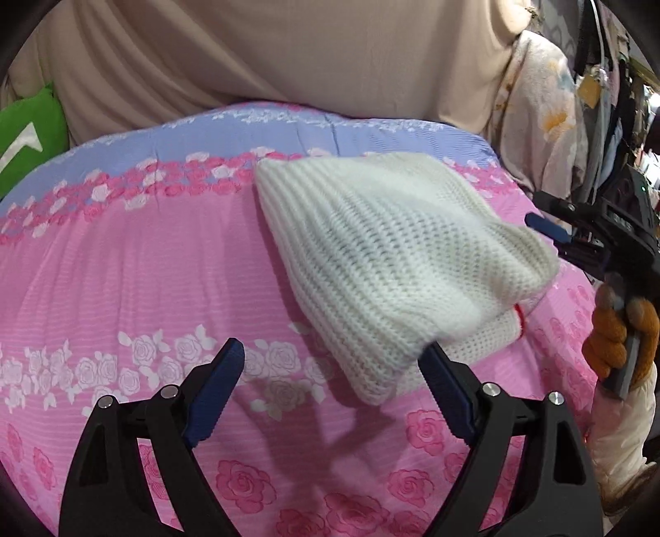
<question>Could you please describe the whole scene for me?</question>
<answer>A gripper's two dark jaws reach over floral bedding where a pale knitted item lies. Behind it is a large beige fabric surface, with clothes hanging at the right. A gloved hand at the right edge holds another black gripper-like device.</answer>
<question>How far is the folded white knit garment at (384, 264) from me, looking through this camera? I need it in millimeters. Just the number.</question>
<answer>135</answer>
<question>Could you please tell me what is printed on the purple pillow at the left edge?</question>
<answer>It's green, with a white shape.</answer>
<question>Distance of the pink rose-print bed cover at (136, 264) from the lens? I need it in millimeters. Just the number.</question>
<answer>187</answer>
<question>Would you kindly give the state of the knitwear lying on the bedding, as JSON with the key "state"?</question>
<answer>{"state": "folded"}</answer>
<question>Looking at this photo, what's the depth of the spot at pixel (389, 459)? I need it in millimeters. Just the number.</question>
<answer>130</answer>
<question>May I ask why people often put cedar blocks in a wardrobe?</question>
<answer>The scent of cedar helps to keep moths away from clothes.</answer>
